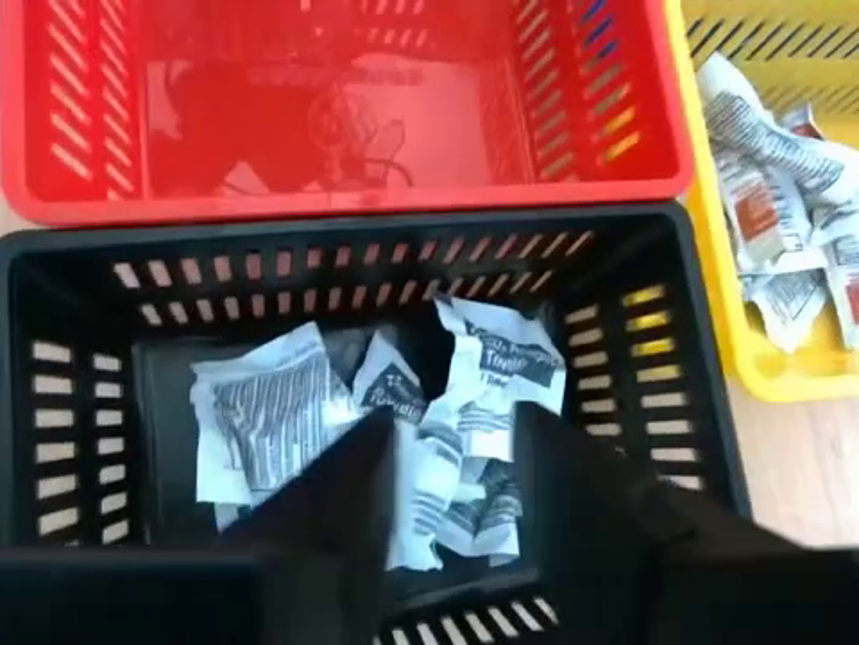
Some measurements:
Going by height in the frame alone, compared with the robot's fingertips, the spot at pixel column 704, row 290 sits higher.
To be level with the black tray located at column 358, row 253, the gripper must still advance 0.035 meters.
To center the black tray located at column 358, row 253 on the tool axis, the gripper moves 0.019 meters to the left and 0.025 meters up.
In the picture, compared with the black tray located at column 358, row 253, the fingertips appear lower.
